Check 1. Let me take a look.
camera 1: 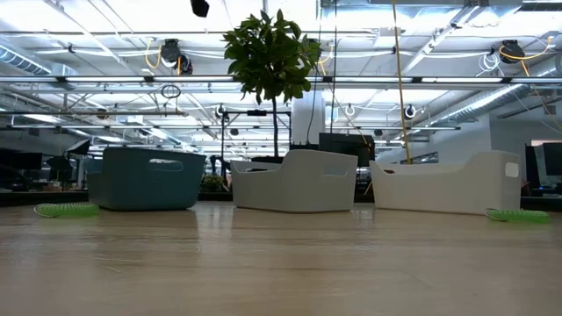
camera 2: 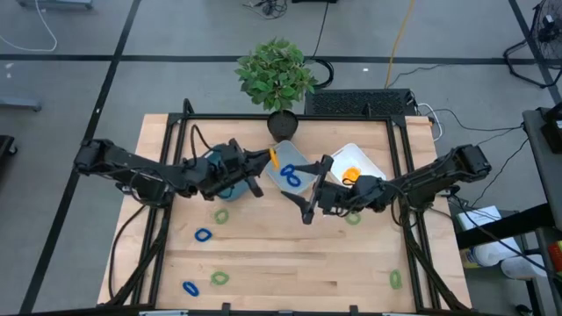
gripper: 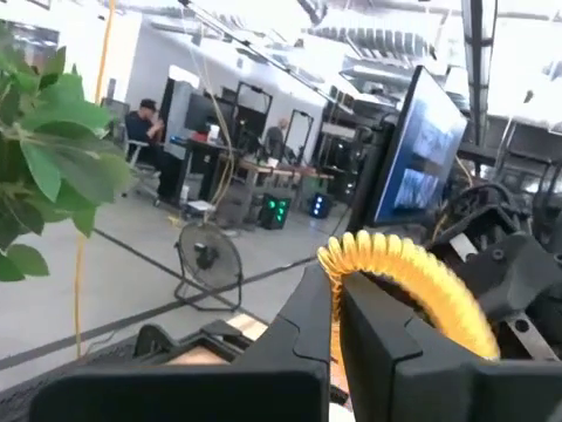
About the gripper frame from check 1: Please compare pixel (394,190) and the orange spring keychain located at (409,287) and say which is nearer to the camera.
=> The orange spring keychain located at (409,287)
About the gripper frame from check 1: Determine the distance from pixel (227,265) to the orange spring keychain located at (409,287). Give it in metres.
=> 2.7 meters
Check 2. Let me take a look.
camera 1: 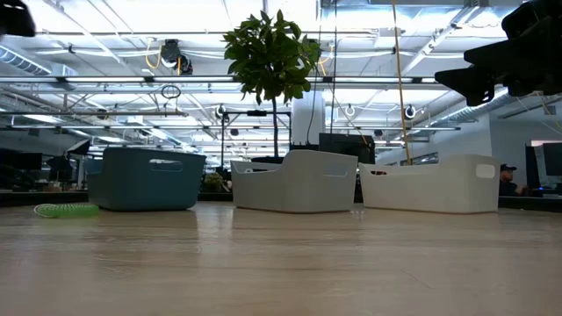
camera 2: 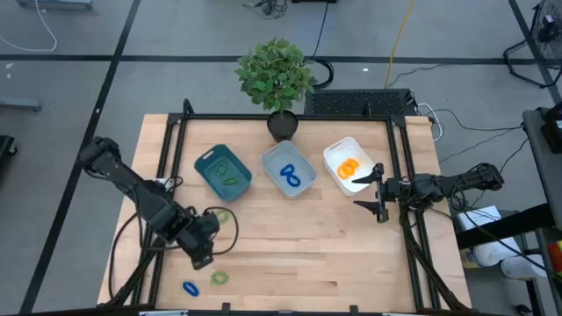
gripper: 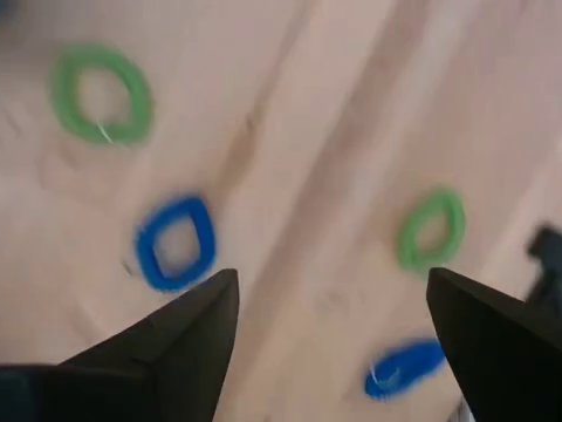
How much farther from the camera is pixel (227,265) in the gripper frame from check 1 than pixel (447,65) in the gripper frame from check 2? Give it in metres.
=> 2.5 meters
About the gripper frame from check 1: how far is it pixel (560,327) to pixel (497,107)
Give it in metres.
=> 4.9 meters
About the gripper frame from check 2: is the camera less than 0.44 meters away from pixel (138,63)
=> Yes
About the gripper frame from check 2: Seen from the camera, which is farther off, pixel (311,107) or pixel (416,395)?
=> Pixel (416,395)
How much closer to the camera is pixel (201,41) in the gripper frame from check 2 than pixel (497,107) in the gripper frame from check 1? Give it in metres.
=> 4.0 meters
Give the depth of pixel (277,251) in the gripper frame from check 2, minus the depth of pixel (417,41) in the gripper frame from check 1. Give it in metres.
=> -3.9 meters
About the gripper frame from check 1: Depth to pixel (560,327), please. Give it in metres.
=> 0.2 meters
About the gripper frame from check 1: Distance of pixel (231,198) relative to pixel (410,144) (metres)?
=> 4.0 meters
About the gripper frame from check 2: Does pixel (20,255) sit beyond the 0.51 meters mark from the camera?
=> No
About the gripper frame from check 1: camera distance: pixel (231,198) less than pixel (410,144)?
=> No
